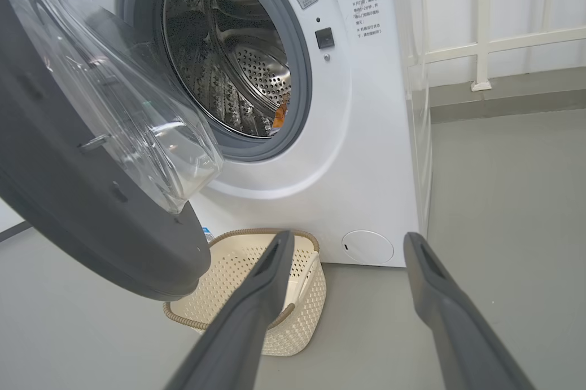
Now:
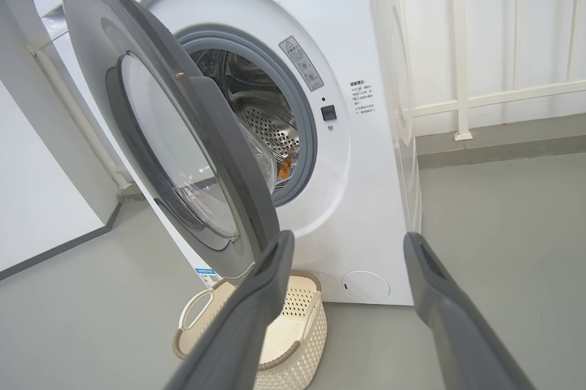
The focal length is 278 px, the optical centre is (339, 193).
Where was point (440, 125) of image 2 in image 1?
[456, 74]
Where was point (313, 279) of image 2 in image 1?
[310, 238]
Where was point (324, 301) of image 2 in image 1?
[323, 262]
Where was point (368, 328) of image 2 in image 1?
[369, 290]
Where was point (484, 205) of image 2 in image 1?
[499, 163]
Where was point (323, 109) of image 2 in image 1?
[318, 33]
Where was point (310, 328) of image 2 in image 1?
[306, 291]
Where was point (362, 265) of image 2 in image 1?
[364, 224]
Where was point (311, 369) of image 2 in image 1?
[308, 331]
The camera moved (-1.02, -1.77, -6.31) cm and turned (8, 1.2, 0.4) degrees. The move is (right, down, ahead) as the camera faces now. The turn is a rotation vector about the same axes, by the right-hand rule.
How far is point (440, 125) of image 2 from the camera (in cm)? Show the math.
Match in image 1: (456, 74)
Lens distortion: small
With the camera's turn undone = (456, 74) rotated by (-8, -1.2, -0.4) degrees = (443, 118)
Disparity in y = 118 − 125 = -7 px, too small to triangulate
Depth ≈ 116.6 cm
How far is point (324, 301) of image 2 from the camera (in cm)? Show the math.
Match in image 1: (323, 262)
Lens distortion: small
With the camera's turn undone = (323, 262) rotated by (-8, -1.2, -0.4) degrees = (317, 305)
Disparity in x = 317 − 324 = -7 px, too small to triangulate
Depth ≈ 64.1 cm
